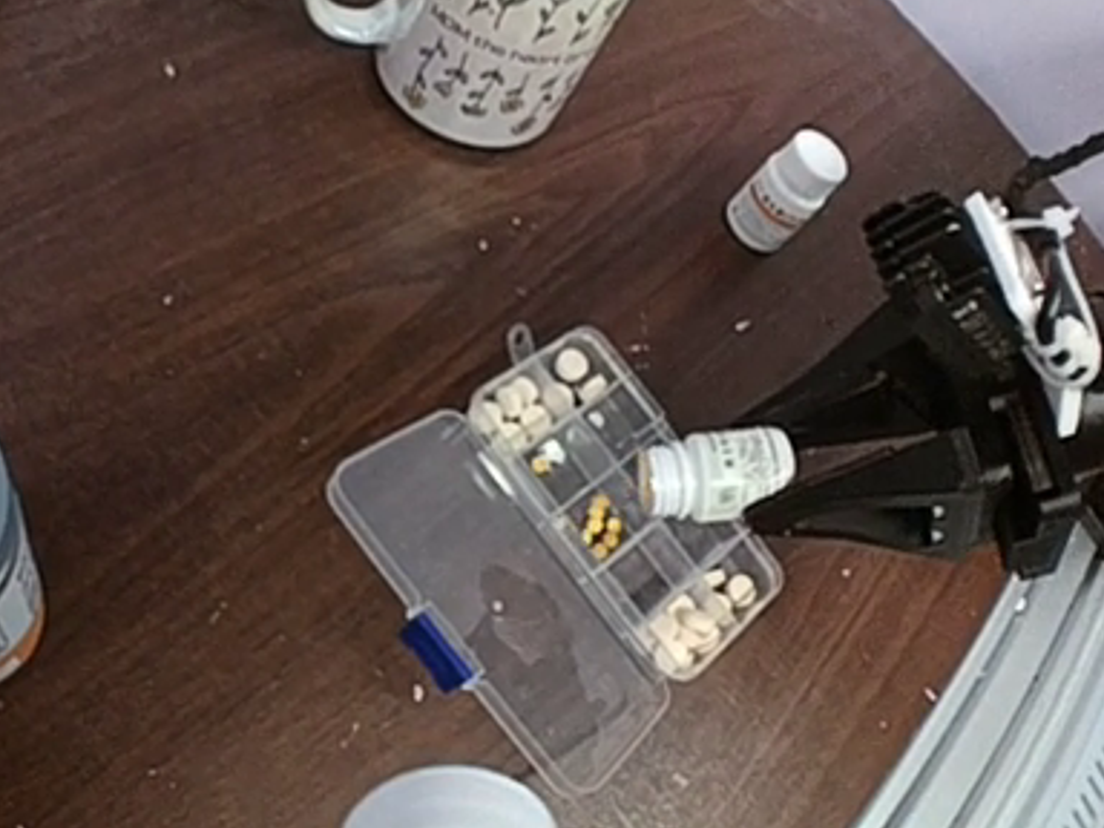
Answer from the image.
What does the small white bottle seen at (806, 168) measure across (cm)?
Approx. 3 cm
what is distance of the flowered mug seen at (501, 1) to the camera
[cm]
Approx. 33 cm
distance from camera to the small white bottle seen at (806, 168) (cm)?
Approx. 40 cm
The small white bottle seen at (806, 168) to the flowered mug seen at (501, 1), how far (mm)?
Approx. 158 mm
